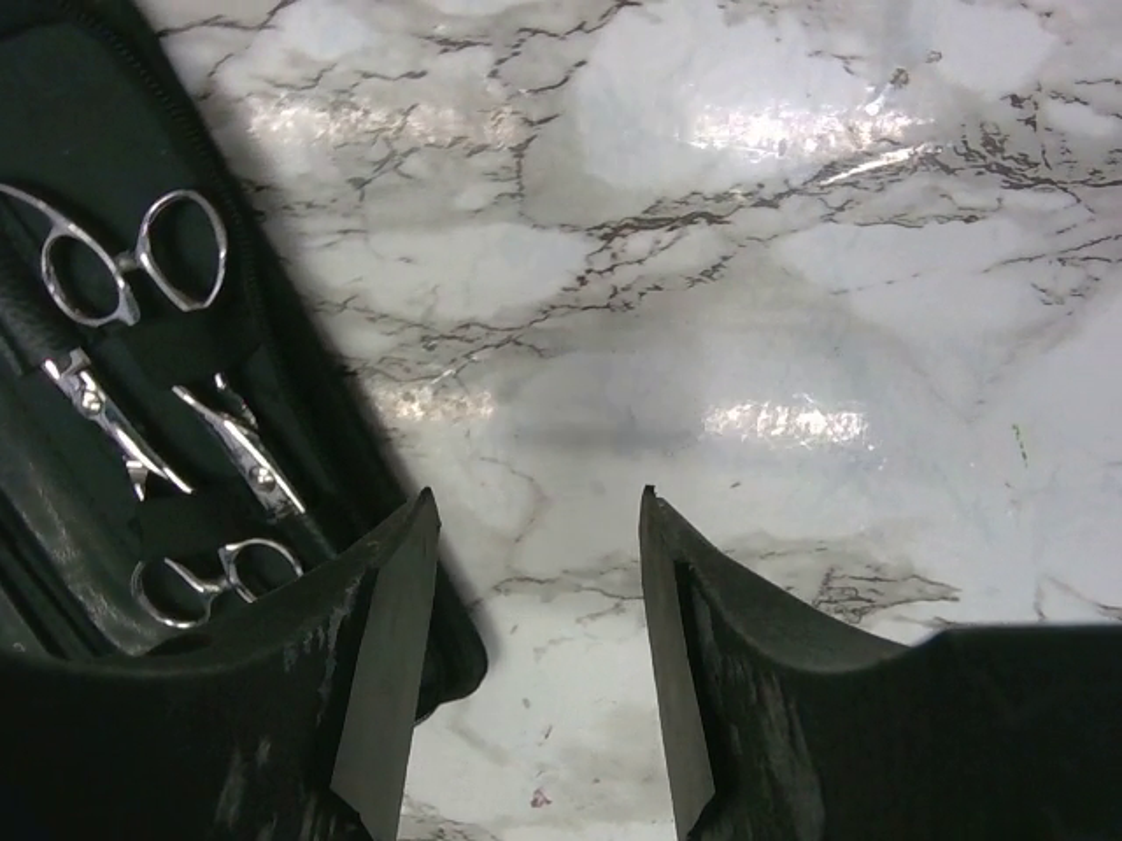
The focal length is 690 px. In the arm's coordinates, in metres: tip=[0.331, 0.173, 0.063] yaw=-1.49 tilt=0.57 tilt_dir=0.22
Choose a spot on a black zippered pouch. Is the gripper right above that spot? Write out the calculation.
Black zippered pouch: pixel (102, 135)
Spot straight below the gripper: (558, 444)
Error right in the image ~ -0.109 m
Error up in the image ~ 0.081 m
Image right, in the arm's axes = (cos(yaw), sin(yaw)) = (cos(-1.49), sin(-1.49)) = (0.081, -0.997)
Image up, in the arm's axes = (-sin(yaw), cos(yaw)) = (0.997, 0.081)
Move = error right * image right + error up * image up = -0.109 * (0.081, -0.997) + 0.081 * (0.997, 0.081) = (0.072, 0.115) m
New position = tip + move = (0.331, 0.173) + (0.072, 0.115) = (0.403, 0.288) m
Length of the move = sqrt(0.072**2 + 0.115**2) = 0.136 m
Lined up (within 0.02 m)? 0.136 >= 0.02, so no
